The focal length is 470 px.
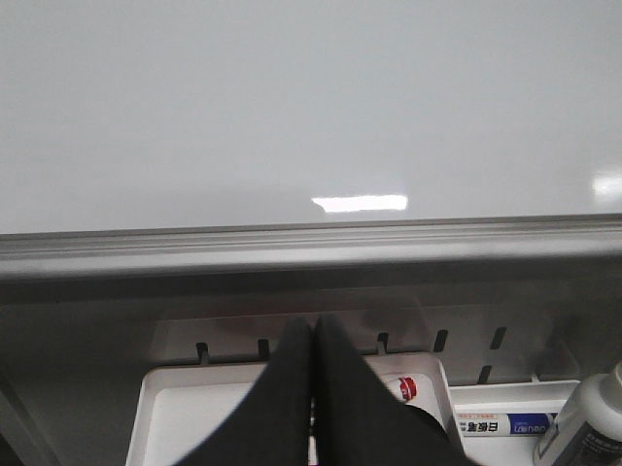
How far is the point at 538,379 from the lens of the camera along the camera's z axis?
36.2 cm

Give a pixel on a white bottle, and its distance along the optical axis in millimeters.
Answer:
(587, 414), 276 millimeters

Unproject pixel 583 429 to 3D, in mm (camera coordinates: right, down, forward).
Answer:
(157, 121, 280)

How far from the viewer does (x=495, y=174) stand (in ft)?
0.712

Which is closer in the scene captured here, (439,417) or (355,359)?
(355,359)

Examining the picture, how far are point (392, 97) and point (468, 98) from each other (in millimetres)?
35

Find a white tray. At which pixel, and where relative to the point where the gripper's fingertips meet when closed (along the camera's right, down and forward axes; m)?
(185, 417), offset (-0.085, 0.094, 0.193)

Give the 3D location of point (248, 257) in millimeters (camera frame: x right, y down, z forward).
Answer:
(-29, 15, 208)

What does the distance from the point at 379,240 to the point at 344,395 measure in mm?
137

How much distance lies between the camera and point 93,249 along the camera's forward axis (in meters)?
0.207

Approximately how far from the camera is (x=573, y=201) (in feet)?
0.721

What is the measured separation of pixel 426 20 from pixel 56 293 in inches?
8.28

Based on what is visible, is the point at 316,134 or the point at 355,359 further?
the point at 316,134

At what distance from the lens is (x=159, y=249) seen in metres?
0.208

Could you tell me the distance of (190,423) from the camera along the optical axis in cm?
30.9

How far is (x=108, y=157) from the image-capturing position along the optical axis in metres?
0.207

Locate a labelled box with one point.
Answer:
(496, 425)

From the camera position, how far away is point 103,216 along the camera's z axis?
20.8 centimetres

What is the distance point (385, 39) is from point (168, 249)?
0.138 meters

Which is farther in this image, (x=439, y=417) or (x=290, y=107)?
(x=439, y=417)
